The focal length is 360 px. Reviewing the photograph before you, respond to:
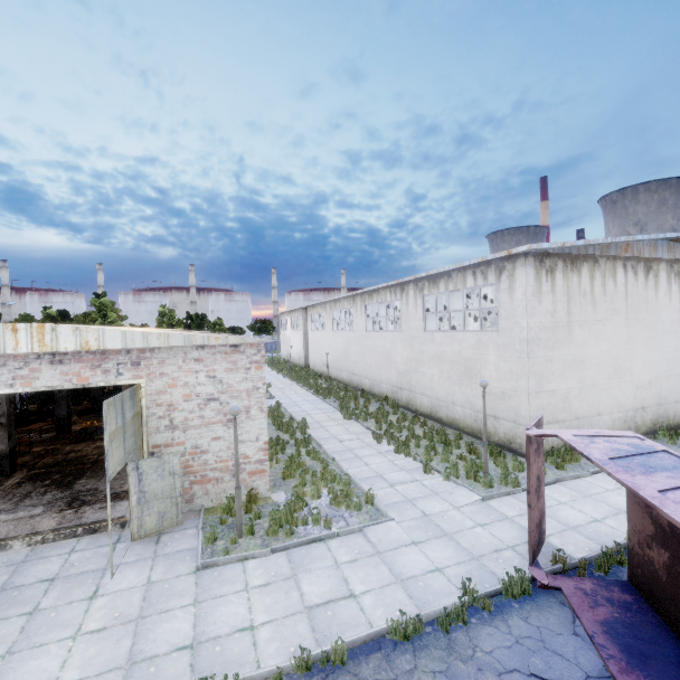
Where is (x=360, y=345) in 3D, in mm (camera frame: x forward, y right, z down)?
(28799, 1669, 404)

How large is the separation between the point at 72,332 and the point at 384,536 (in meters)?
9.74

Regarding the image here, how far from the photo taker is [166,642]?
6.34 meters

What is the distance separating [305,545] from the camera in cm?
899

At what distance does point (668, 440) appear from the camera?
1507cm

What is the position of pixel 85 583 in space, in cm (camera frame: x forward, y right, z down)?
(789, -555, 531)

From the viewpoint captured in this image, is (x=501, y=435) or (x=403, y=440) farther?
(x=403, y=440)

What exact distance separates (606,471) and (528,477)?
8.19 feet

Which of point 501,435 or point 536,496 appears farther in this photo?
point 501,435

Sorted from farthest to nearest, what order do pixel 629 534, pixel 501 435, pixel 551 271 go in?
pixel 501 435, pixel 551 271, pixel 629 534

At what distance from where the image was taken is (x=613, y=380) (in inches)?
604

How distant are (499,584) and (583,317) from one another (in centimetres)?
1159

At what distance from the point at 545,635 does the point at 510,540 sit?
2.76 m

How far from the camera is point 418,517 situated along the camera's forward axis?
10.1m

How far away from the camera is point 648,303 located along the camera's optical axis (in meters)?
16.0

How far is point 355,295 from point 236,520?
2209 centimetres

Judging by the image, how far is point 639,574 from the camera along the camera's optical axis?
22.6ft

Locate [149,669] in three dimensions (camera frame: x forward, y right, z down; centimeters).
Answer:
(585, -307, 530)

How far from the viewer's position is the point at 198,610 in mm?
7041

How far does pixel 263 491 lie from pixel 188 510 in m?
2.24

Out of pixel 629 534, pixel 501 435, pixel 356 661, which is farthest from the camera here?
pixel 501 435

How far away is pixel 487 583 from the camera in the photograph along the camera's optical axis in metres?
7.50

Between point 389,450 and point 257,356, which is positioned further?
point 389,450
